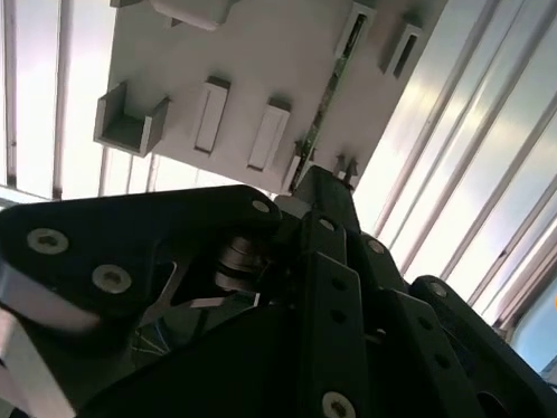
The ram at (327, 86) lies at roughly 32.1 cm from the camera.
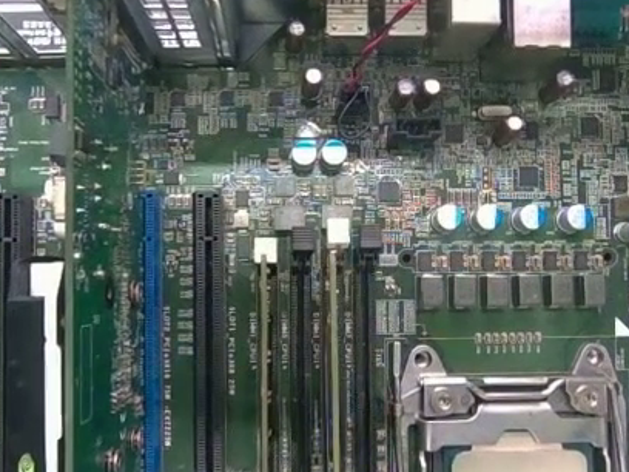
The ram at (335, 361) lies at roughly 18.8 cm from the camera.
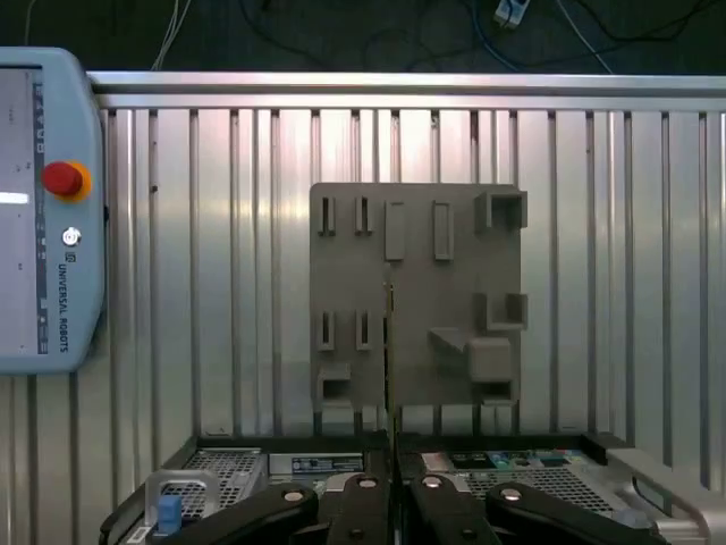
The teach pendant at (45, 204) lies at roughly 40.1 cm from the camera.
